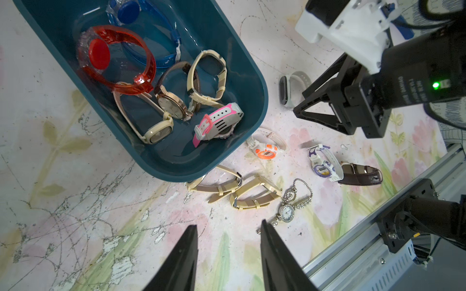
How far laterally do the gripper fingers have to travel to be aligned with the pink-and-white plastic-strap watch at pixel (217, 124)? [m]
0.015 m to the left
Sideways move to line up with the beige strap at pixel (262, 201), please. [m]
0.048 m to the right
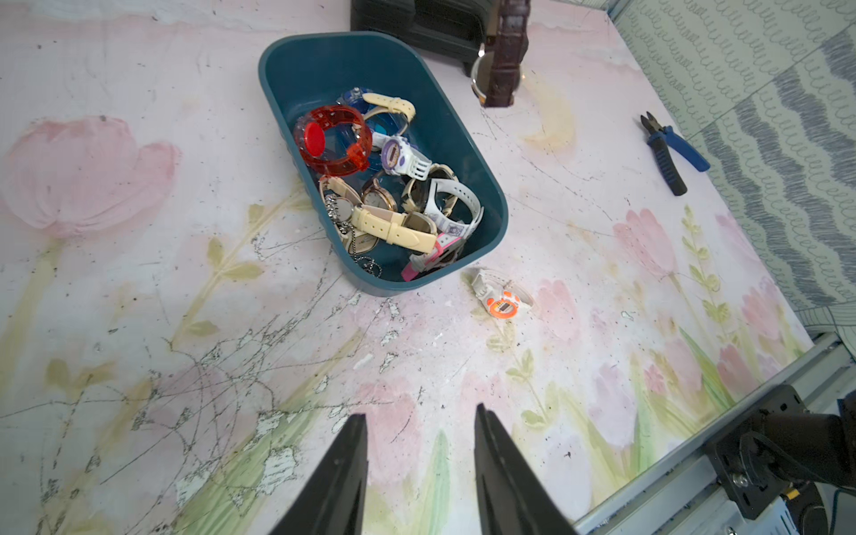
How far laterally do the gripper fingers have to travel to be aligned with the teal storage box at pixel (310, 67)? [m]
0.109 m to the left
Sideways move to line up with the watch at pixel (390, 225), please. [m]
0.025 m to the left
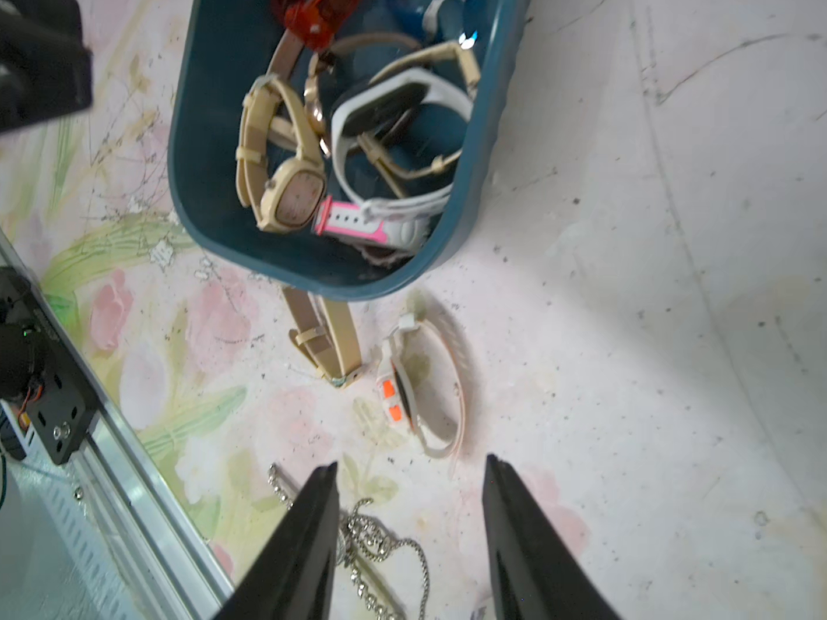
How far laterally do the gripper fingers have to travel to be aligned with the watch at pixel (285, 198)? [m]
0.058 m to the left
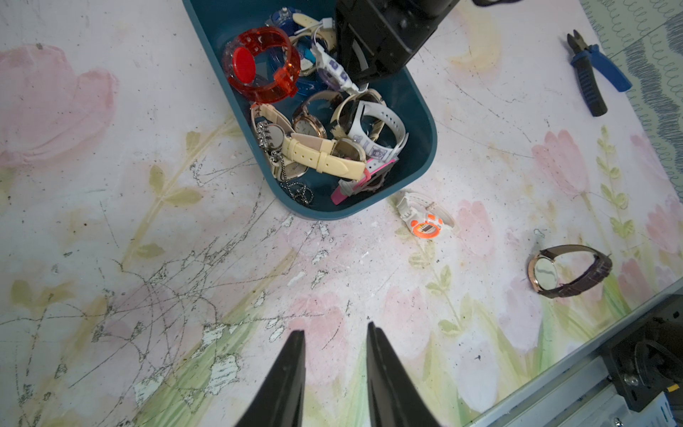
How far laterally do the gripper fingers have to travel to be aligned with the brown-strapped watch at pixel (541, 270)? [m]
0.263 m to the right
